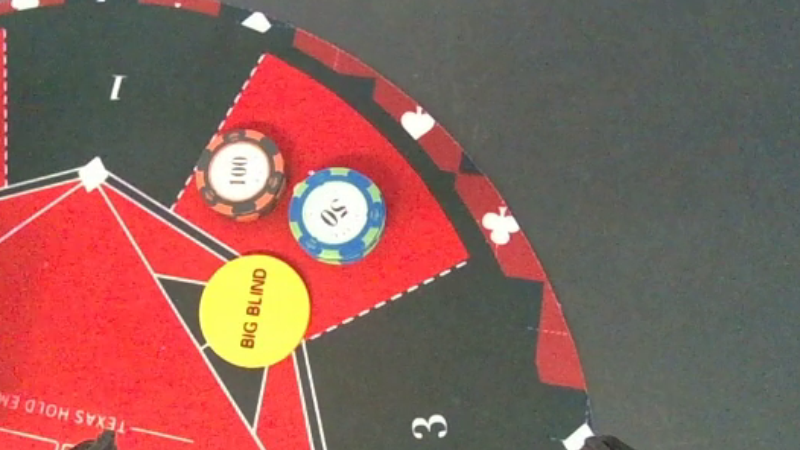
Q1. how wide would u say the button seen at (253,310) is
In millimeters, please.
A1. ~48 mm.

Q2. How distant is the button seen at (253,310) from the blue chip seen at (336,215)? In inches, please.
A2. ~2 in.

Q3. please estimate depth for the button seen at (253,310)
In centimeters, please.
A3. ~25 cm.

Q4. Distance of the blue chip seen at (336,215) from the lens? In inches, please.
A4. ~10 in.

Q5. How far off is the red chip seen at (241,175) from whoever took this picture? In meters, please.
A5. ~0.26 m.

